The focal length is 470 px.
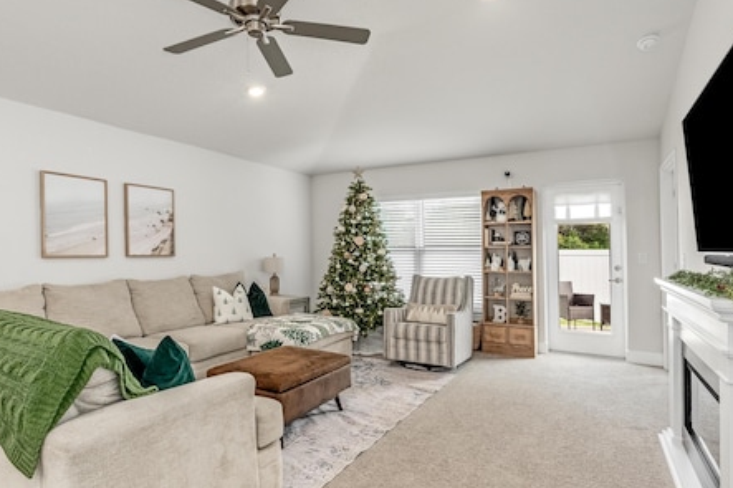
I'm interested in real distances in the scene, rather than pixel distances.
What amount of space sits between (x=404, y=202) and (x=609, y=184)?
267 cm

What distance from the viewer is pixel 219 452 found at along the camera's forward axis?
1985 millimetres

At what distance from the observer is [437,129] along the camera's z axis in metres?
5.49

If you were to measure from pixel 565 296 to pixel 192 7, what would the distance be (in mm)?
5155

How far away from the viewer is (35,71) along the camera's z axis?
3.54m

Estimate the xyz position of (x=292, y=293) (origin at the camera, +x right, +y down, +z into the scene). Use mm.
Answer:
(-1160, 777, 7117)

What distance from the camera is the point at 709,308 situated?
1.78 meters

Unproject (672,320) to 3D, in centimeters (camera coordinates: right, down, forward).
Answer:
(192, 48, 300)

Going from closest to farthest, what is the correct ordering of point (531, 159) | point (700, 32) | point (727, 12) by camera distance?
point (727, 12) → point (700, 32) → point (531, 159)

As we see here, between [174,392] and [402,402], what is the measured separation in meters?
2.55

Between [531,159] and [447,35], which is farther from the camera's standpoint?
[531,159]

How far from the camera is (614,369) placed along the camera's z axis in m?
5.11

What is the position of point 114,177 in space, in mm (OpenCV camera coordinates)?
(-2580, -671, 4681)

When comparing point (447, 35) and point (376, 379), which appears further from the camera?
point (376, 379)

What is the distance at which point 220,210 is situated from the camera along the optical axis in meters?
5.91

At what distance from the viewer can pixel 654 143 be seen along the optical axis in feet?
17.9

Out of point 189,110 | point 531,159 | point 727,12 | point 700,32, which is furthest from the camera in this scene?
point 531,159

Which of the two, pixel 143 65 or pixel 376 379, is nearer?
pixel 143 65

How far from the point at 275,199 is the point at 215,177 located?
1.16 metres

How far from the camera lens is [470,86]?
4.54 meters

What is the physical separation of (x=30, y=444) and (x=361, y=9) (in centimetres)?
311

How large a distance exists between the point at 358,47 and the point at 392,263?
11.4ft

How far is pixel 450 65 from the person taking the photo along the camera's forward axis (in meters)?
4.17
